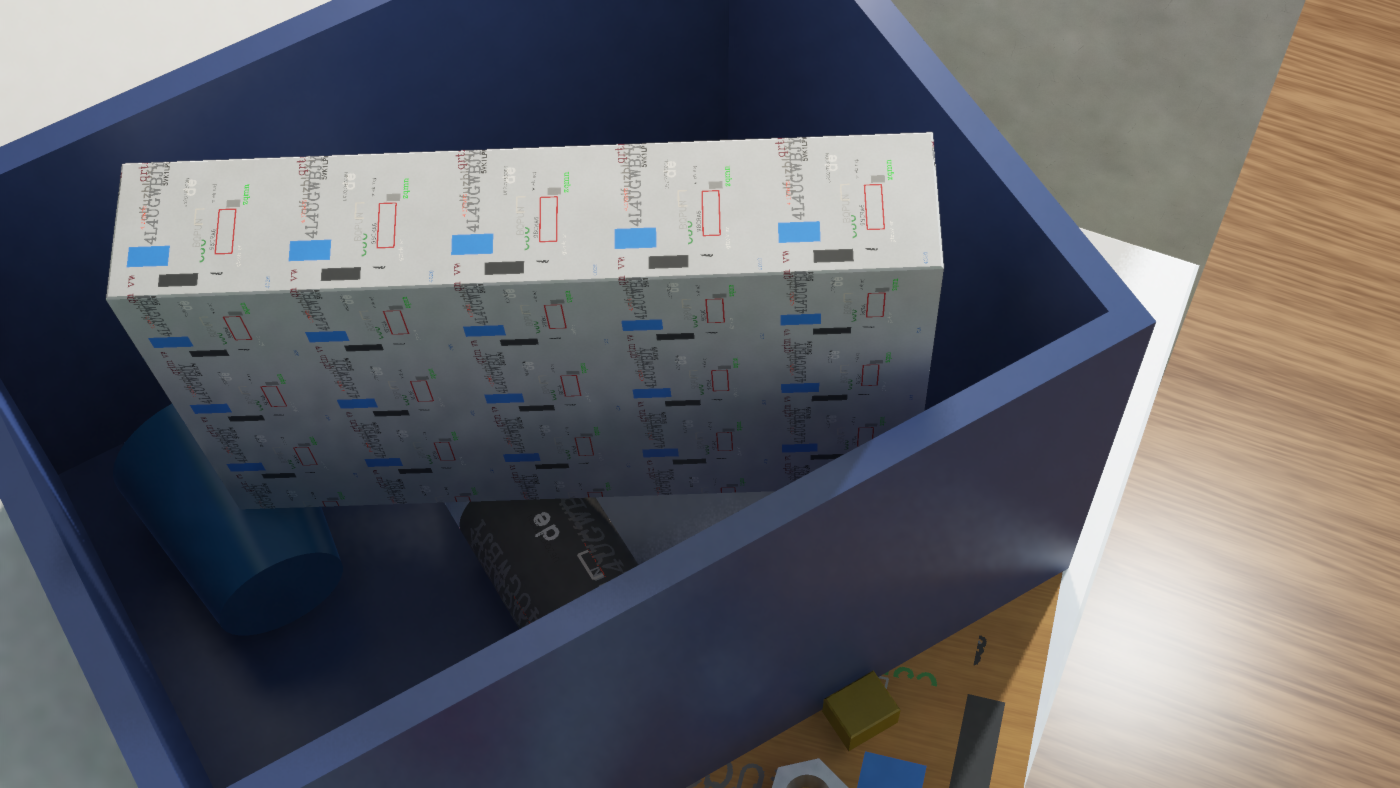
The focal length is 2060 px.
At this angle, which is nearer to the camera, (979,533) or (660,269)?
(660,269)

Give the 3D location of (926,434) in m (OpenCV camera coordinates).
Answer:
(0.082, 0.015, 0.751)

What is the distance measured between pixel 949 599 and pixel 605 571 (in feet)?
0.496

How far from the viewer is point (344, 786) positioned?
27.76 inches

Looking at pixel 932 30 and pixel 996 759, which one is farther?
pixel 932 30

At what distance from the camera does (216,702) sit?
931 mm

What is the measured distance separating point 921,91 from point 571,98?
8.08 inches

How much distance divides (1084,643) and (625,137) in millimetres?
937

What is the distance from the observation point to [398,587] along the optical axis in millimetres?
959

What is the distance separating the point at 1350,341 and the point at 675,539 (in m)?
1.179

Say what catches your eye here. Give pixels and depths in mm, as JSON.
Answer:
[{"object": "block", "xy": [861, 710], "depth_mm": 912}]

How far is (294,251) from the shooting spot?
72.4 centimetres

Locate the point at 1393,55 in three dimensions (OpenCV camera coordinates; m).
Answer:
(0.715, -0.349, 2.129)

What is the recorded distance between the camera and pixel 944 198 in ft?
2.832

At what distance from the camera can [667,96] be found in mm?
1015

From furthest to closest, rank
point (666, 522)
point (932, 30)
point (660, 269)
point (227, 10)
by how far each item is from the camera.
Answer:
point (932, 30), point (227, 10), point (666, 522), point (660, 269)

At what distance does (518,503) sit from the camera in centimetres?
91.3

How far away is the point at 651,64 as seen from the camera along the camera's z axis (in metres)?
0.987
